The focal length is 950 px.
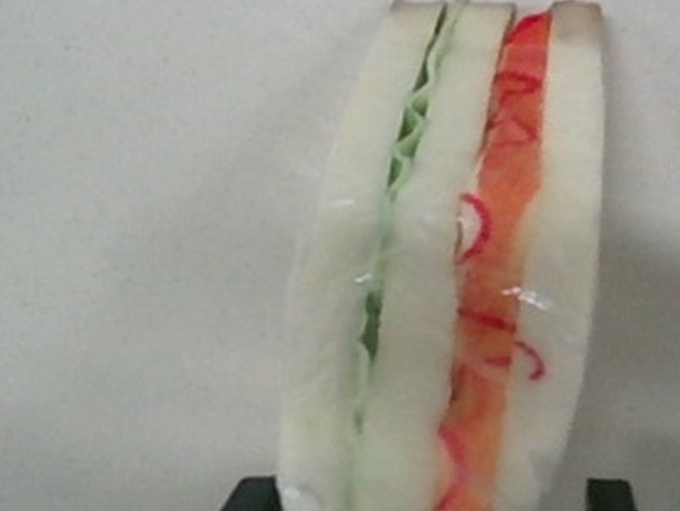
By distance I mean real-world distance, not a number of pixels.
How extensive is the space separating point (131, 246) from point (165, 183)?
0.02 m

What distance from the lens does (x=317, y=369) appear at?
146 mm

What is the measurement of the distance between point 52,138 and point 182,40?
3.8cm

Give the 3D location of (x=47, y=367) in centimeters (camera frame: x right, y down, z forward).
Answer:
(-6.7, 2.6, 23.9)

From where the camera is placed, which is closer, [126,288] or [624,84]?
[624,84]

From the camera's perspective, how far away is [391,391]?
141 mm

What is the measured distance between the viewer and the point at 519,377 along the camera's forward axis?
0.14 metres

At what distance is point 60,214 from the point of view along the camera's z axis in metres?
0.23

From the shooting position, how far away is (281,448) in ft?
0.48

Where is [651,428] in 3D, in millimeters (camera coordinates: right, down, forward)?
(73, 41, 215)

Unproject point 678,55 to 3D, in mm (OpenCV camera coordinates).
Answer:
(74, -44, 198)

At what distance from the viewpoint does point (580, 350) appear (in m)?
0.14

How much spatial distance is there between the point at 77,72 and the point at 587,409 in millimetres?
139

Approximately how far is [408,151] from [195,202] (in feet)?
0.28

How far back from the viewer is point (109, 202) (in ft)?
0.75

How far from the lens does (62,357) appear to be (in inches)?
9.36

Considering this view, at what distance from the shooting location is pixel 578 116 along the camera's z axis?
155 millimetres

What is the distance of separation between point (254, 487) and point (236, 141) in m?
0.09

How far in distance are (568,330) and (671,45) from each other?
0.09 metres
